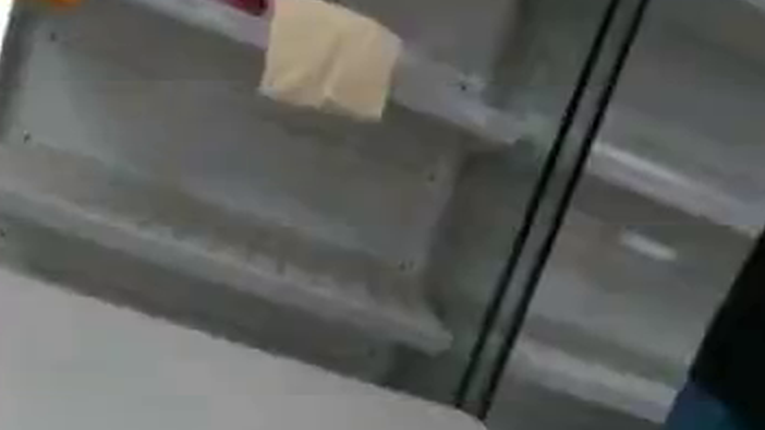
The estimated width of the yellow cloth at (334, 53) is 189 mm.
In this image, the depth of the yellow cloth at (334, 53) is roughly 1090 mm.
